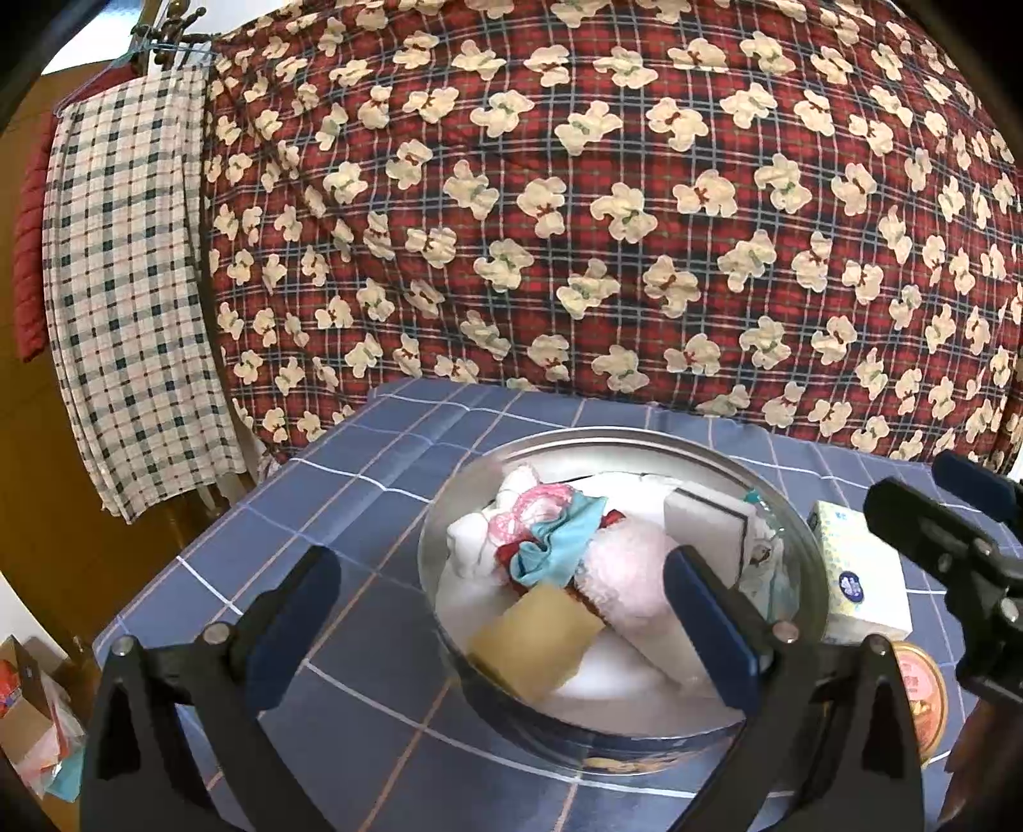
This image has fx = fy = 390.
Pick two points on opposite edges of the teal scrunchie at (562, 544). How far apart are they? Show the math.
Real span ≈ 3.4 cm
Edges: (532, 525), (585, 553)
Span in the image = √((585 - 532)² + (553 - 525)²) = 60 px
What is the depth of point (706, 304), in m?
0.407
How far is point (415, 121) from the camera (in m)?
0.384
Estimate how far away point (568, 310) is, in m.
0.465
